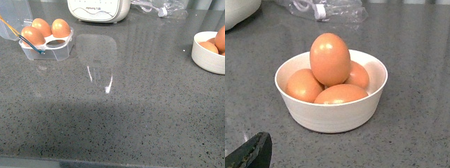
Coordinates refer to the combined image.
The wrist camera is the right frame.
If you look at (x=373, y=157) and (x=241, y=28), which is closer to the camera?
(x=373, y=157)

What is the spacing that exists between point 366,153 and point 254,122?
0.420 ft

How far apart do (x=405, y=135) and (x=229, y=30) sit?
416 millimetres

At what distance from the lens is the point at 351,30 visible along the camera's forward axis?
21.31 inches

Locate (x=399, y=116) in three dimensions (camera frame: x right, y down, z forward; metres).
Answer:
(0.069, 0.036, 0.307)

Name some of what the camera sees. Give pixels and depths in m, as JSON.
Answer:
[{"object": "round white bowl", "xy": [331, 115], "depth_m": 0.261}]

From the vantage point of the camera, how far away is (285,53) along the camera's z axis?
45.5 cm

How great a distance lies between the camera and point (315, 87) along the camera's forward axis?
0.975 feet

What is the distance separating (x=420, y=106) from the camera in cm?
32.1

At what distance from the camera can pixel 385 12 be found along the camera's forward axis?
2.062ft

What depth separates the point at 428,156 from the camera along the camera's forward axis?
0.255 metres

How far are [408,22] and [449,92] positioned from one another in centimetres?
27.0

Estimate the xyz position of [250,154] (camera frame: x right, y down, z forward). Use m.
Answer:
(-0.026, 0.021, 0.086)

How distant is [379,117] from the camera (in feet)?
1.004

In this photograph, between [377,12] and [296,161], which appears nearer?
[296,161]

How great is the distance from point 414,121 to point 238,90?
22.1cm

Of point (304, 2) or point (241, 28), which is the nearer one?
point (241, 28)

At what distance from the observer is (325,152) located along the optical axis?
0.265m
